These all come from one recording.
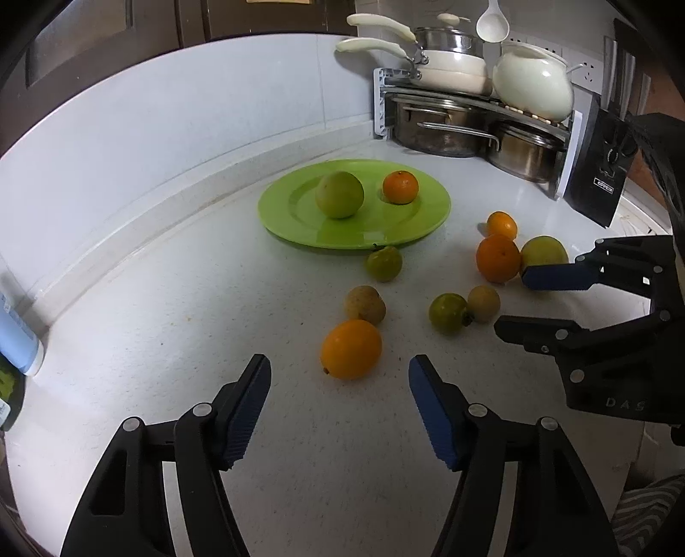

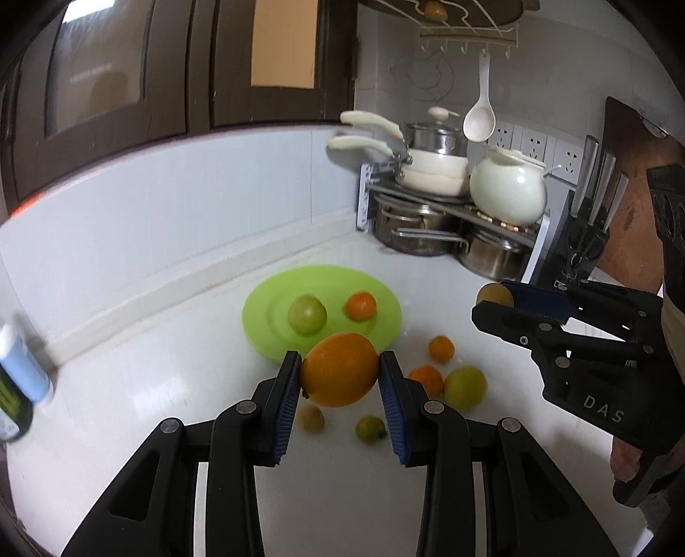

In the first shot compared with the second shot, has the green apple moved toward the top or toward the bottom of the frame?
toward the top
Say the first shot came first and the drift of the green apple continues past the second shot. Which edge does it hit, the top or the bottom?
the bottom
